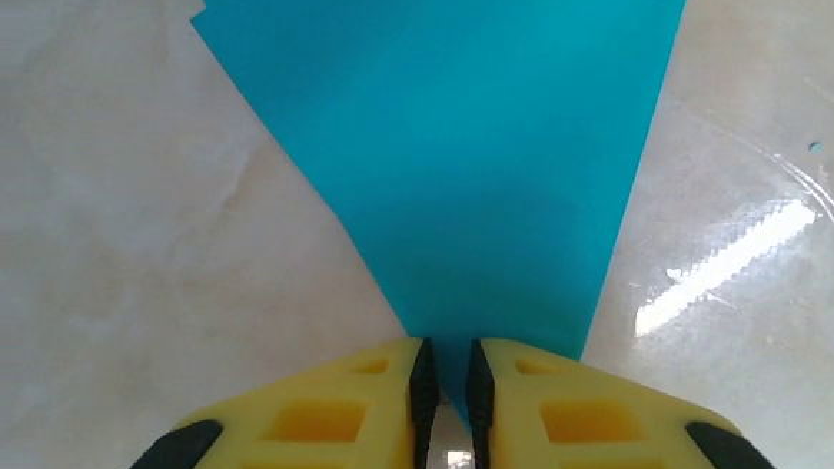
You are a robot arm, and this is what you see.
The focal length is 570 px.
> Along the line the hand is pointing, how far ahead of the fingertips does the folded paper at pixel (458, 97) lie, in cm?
1.3 cm.
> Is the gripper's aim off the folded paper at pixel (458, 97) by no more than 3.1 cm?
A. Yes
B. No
B. No
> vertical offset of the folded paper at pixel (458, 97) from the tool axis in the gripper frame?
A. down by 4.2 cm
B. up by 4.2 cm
B. up by 4.2 cm
